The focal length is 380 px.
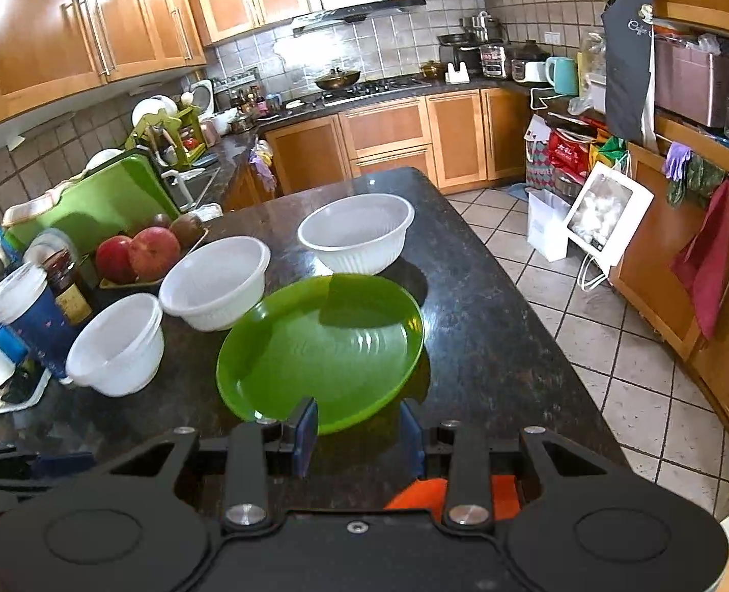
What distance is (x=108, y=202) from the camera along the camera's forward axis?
23.44 inches

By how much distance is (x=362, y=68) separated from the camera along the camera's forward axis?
268.3 centimetres

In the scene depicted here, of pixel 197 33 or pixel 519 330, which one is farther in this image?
pixel 197 33

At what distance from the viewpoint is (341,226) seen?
46.2cm

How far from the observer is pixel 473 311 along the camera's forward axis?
0.348 m

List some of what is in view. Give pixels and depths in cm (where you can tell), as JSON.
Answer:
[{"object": "range hood", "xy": [359, 6], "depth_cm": 204.7}, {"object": "green plate", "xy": [320, 349], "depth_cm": 34.6}, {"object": "cabinets", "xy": [71, 39]}]

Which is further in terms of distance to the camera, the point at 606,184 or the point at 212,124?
the point at 212,124

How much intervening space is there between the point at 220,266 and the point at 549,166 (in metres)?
2.336

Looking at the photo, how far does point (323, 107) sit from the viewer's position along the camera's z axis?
2.328 metres

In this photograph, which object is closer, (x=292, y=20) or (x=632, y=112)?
(x=632, y=112)

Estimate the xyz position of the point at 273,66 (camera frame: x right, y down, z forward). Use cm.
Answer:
(-71.5, -183.1, 256.2)

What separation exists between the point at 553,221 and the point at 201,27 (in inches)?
103.54

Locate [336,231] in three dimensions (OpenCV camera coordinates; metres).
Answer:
(-0.034, -0.079, 0.459)

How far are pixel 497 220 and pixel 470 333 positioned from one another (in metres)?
2.333

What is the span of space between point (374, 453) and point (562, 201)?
2.041 m

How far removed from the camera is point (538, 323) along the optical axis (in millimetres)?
317

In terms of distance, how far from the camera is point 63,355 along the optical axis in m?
0.365

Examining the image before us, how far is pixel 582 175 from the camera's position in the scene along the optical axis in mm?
1732
